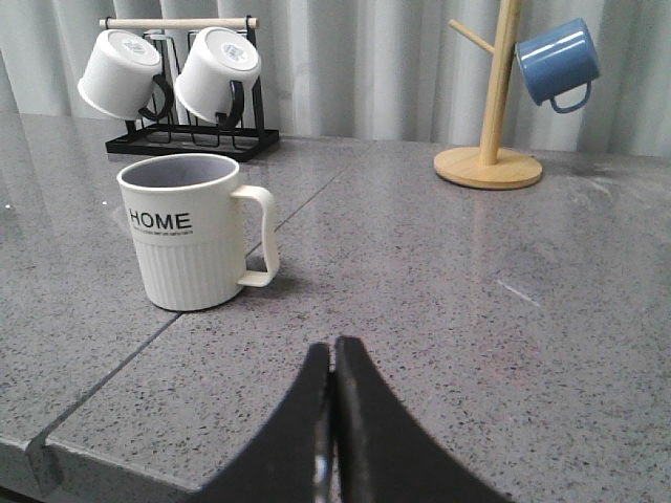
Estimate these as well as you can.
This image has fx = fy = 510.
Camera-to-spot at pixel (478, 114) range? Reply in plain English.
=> Somewhere near 743 mm.
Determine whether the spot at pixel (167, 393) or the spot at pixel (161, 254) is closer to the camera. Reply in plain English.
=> That's the spot at pixel (167, 393).
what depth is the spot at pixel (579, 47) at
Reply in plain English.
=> I'd say 528 mm.
